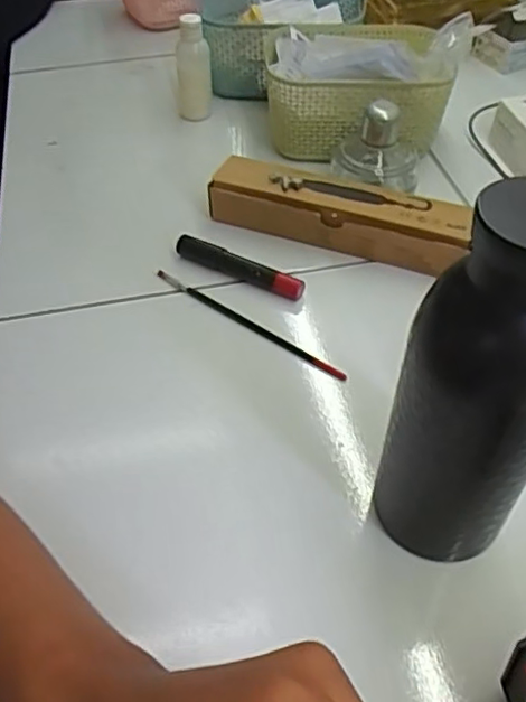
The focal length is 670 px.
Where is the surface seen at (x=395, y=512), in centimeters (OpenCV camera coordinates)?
(7.1, 8.5, 36.1)

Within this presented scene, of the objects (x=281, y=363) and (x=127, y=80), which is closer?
(x=281, y=363)

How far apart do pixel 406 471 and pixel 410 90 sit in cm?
35.9

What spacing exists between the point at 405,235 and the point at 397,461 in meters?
0.23

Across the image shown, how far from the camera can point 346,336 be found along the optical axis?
50.3 centimetres

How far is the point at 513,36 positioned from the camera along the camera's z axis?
28.30 inches

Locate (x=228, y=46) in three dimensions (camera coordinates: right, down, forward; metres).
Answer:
(-0.034, -0.301, 0.648)

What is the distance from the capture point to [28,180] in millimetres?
625

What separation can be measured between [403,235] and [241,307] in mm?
135

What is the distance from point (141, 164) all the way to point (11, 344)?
9.22 inches

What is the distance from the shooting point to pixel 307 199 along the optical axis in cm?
52.1

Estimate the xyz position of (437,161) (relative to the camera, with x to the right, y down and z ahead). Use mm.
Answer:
(165, -180, 630)

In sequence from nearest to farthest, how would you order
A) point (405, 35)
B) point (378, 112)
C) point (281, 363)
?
1. point (281, 363)
2. point (378, 112)
3. point (405, 35)

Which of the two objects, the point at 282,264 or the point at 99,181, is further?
the point at 99,181

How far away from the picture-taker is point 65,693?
0.23 metres

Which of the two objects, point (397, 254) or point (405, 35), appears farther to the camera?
point (405, 35)

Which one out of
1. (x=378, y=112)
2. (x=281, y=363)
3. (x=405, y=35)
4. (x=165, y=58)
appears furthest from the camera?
(x=165, y=58)

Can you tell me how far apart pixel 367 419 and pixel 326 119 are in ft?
0.86

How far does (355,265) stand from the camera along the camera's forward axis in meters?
0.52

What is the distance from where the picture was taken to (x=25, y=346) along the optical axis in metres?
0.50

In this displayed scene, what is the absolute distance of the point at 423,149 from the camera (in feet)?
2.02

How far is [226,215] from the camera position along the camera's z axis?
1.795 ft

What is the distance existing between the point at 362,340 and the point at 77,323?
21.3cm
